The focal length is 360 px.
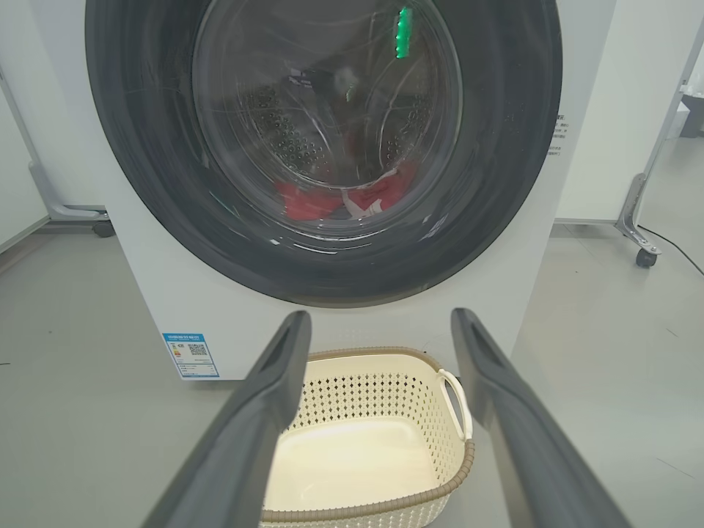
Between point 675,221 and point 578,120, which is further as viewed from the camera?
point 675,221

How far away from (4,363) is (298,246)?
70.3 centimetres

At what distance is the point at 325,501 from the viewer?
0.47m

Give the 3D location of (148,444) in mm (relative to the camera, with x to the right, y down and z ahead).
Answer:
(-318, 282, 559)

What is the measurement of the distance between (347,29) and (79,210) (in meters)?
1.14

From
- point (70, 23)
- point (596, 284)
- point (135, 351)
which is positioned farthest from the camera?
point (596, 284)

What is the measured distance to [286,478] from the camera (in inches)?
19.83

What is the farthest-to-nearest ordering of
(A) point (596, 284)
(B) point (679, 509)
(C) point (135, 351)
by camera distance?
1. (A) point (596, 284)
2. (C) point (135, 351)
3. (B) point (679, 509)

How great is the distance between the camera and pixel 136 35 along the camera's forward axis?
0.35 m

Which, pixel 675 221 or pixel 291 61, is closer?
pixel 291 61

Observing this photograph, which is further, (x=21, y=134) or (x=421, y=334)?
(x=21, y=134)

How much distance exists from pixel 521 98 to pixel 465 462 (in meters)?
0.40

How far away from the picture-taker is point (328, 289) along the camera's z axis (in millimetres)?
459

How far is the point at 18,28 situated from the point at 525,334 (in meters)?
1.41

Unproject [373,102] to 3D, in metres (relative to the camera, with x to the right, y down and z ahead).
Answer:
(0.027, -0.196, 0.443)

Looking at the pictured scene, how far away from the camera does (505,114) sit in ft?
1.20

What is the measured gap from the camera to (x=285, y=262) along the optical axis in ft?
1.49

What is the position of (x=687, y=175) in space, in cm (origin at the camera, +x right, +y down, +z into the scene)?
(170.1, -45.4, 168.1)

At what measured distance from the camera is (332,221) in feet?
1.59

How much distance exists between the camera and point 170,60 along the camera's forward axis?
1.238ft

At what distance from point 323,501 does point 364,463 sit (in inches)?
3.11

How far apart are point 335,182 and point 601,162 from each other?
91.9 cm

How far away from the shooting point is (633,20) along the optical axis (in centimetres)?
81.3
